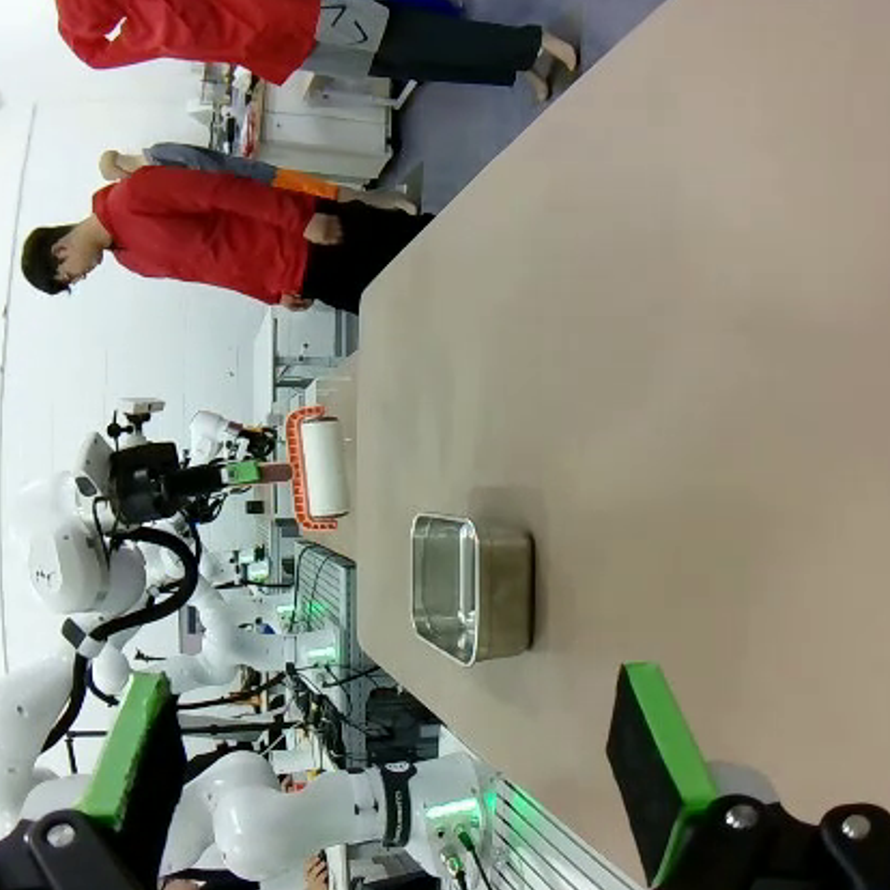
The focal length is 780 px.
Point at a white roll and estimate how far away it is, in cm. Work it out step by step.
Position in the image: (323, 437)
Edge pixels: (320, 417), (330, 516)
Span in the image = sqrt((330 - 320)^2 + (516 - 417)^2) = 100 px
Real span: about 10.5 cm
Distance from the camera = focal length * real span / span in the image = 780 * 10.5 / 100 = 81.9 cm
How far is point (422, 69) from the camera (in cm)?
229.9
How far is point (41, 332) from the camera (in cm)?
420.9
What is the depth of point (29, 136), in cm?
416.2
